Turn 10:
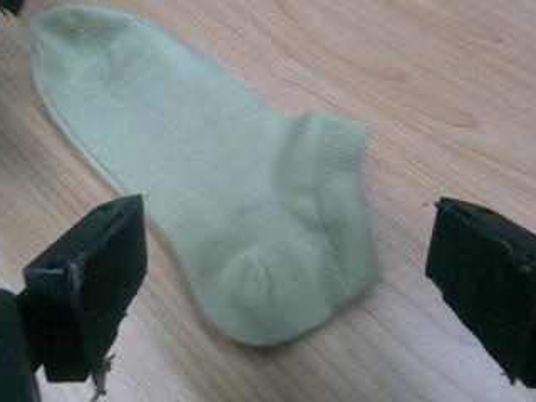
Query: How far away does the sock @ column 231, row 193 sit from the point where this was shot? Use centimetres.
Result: The sock @ column 231, row 193 sits about 16.1 centimetres away.
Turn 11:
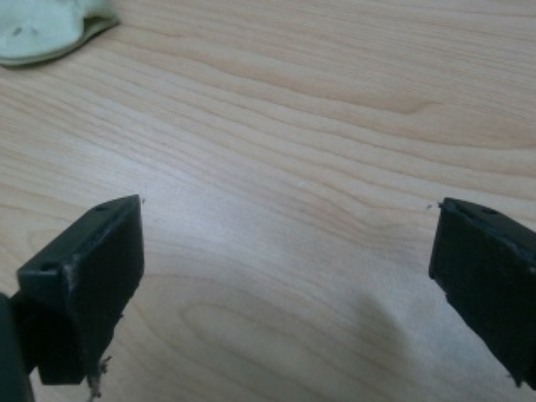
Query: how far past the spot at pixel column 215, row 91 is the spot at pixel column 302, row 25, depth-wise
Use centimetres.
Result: I'd say 3.0 centimetres.
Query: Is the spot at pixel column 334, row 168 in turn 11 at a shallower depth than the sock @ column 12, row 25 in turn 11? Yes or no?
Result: yes
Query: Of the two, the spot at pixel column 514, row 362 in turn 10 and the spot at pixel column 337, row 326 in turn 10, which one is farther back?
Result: The spot at pixel column 337, row 326 in turn 10 is deeper.
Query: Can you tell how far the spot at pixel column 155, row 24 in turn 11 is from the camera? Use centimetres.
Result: 20.6 centimetres from the camera.
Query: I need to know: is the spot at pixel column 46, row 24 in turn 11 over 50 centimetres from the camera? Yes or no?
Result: no
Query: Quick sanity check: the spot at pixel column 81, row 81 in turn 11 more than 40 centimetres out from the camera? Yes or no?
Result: no
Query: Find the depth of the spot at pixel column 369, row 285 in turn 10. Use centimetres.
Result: Its depth is about 14.3 centimetres.
